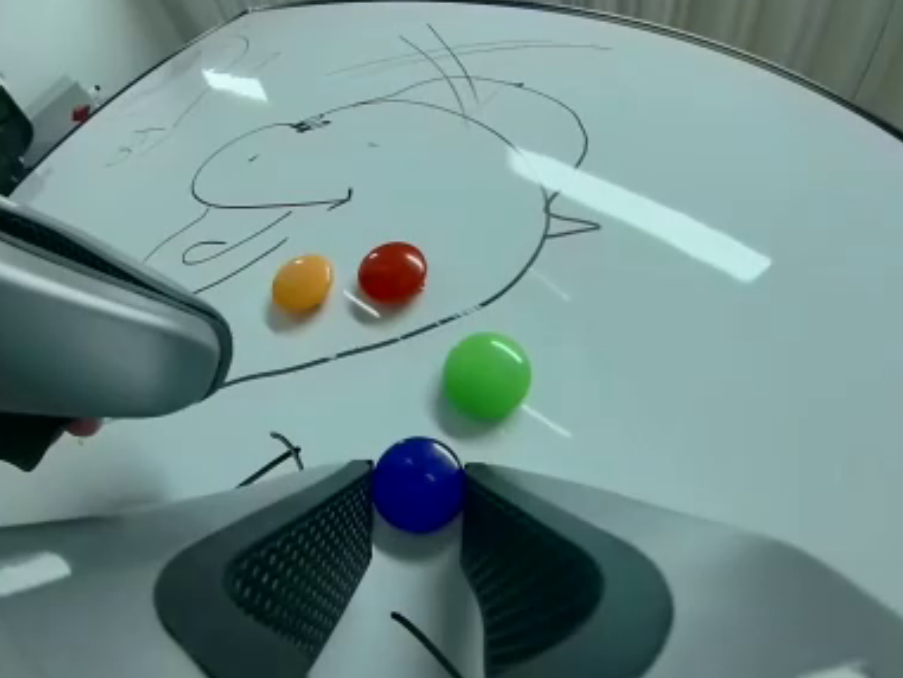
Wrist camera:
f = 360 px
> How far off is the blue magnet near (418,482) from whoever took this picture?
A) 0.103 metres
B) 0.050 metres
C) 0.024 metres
A) 0.103 metres
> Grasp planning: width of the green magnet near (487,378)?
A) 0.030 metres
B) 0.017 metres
A) 0.030 metres
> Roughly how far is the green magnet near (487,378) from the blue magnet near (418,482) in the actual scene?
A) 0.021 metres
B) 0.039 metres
B) 0.039 metres
